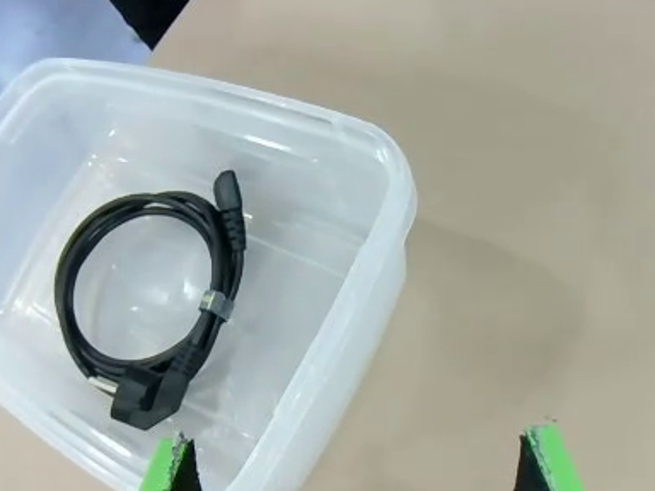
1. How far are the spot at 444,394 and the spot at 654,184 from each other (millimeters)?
Around 197 mm
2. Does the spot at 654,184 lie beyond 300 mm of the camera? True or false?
True
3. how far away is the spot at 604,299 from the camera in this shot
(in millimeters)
Around 346 mm
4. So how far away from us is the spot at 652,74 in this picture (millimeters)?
Around 408 mm
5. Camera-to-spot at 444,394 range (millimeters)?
Around 348 mm
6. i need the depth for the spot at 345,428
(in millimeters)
Around 355 mm
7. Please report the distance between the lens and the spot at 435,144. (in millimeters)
Around 428 mm
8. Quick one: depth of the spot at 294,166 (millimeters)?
Around 365 mm
